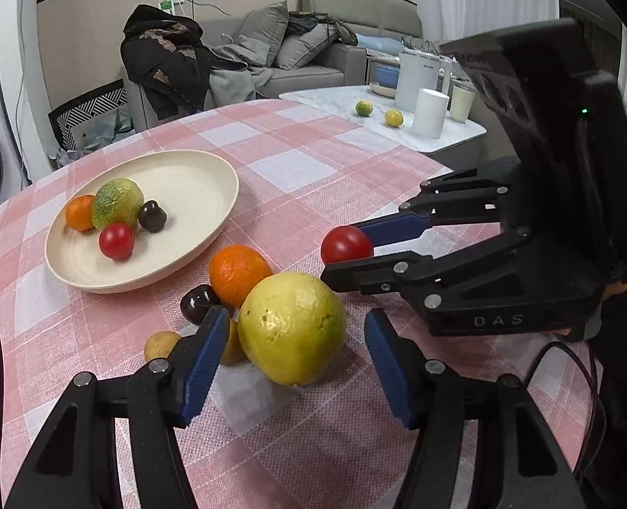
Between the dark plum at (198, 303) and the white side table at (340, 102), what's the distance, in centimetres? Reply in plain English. About 104.6 centimetres apart.
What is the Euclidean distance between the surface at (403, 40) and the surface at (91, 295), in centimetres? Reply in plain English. 341.9 centimetres
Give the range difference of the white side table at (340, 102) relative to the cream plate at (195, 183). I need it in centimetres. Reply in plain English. The white side table at (340, 102) sits 67.1 centimetres further back.
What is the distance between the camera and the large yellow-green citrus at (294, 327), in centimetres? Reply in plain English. Maybe 12.8 centimetres.
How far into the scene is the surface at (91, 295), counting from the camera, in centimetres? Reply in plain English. Somewhere near 19.4 centimetres.
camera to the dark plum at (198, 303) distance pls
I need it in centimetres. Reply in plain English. Around 17.9 centimetres.
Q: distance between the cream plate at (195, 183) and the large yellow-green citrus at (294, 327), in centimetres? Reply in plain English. Close to 25.7 centimetres.
